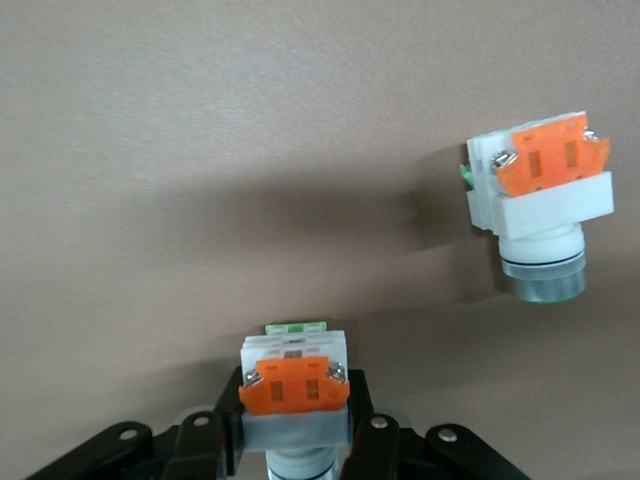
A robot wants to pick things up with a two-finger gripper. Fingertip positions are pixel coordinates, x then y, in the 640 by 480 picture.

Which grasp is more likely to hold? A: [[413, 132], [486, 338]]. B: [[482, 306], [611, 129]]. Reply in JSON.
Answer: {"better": "B", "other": "misses"}

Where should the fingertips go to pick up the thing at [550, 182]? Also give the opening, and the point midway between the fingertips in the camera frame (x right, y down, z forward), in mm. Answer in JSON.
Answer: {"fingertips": [[438, 139], [594, 253]], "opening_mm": 79, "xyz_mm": [75, -17, 146]}

